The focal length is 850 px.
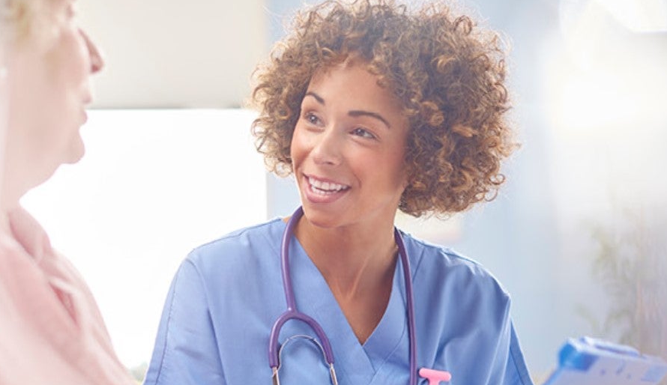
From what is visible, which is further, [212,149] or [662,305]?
[662,305]

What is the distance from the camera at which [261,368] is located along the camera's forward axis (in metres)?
0.85

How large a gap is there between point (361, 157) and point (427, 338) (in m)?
0.21

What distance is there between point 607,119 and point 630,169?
0.09 meters

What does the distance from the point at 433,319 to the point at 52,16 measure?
0.58m

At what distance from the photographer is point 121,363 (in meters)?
0.57

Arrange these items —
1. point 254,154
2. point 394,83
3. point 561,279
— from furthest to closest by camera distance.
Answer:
1. point 561,279
2. point 254,154
3. point 394,83

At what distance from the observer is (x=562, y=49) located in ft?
4.59

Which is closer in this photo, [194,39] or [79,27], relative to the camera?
[79,27]

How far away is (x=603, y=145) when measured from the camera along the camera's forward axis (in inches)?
56.2

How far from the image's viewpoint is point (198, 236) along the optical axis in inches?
41.5

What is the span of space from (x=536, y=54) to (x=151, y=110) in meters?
0.63

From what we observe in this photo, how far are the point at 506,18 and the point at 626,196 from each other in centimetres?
38

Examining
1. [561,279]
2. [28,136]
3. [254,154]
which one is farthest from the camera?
[561,279]

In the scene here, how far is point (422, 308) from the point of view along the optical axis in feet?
3.12

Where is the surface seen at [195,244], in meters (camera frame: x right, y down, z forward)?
(-0.17, 0.06, 1.05)

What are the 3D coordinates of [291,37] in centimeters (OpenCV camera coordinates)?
(-5, -18, 99)

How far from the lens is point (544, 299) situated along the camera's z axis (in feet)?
4.09

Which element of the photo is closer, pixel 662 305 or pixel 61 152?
pixel 61 152

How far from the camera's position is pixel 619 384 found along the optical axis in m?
0.78

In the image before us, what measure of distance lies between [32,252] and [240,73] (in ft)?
1.84

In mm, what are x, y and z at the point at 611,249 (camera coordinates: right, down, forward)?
(439, 90, 1348)

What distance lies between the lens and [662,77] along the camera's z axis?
4.92 ft
